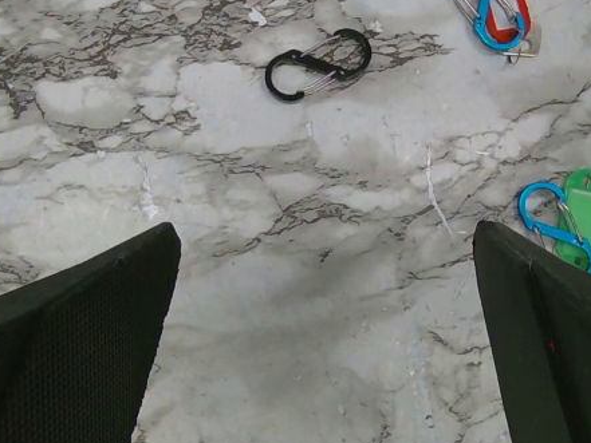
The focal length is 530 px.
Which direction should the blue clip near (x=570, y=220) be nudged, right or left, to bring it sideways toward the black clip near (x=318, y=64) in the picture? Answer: Left
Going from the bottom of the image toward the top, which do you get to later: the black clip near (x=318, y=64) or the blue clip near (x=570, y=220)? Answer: The black clip
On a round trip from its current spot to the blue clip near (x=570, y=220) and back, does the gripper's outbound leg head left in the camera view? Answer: No
